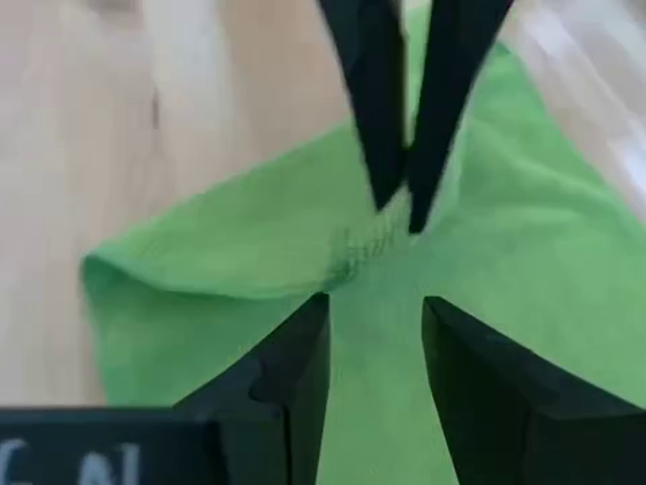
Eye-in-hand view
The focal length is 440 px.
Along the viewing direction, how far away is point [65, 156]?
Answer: 0.217 m
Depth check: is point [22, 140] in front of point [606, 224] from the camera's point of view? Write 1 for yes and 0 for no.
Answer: 1
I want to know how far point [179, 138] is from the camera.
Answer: 0.232 m
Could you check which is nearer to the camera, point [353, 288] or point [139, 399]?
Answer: point [139, 399]
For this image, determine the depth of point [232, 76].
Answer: 0.258 m
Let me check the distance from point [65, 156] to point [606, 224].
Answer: 0.298 m
